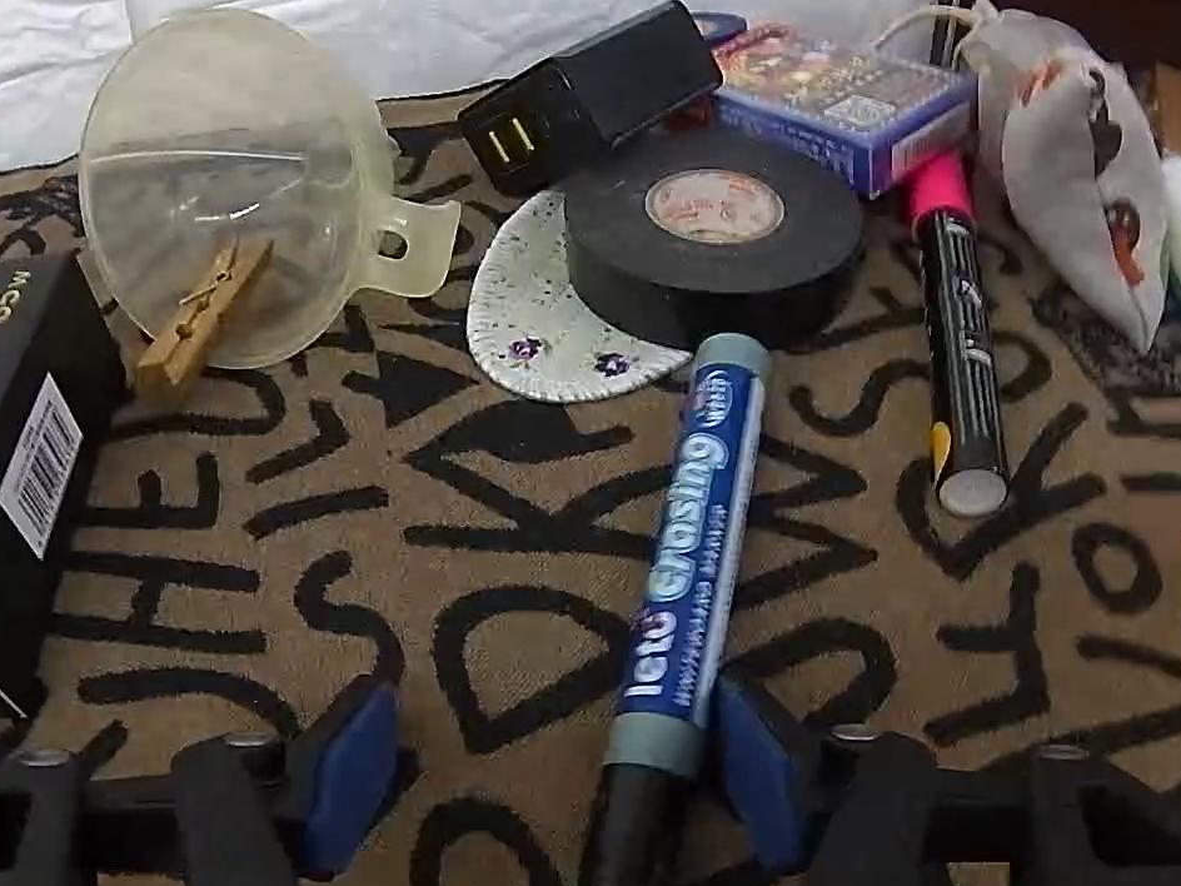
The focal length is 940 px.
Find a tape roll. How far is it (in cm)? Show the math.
Position in the image: (714, 234)
Edge pixels: (566, 241), (860, 238)
Size in the image = √((860 − 566)² + (241 − 238)²) = 294 px
Actual size ≈ 7.1 cm
Depth = focal length × actual size / size in the image = 940 × 7.1 / 294 = 22.7 cm
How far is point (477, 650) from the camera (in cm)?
16.1
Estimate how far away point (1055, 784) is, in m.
0.08
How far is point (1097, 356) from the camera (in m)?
0.20
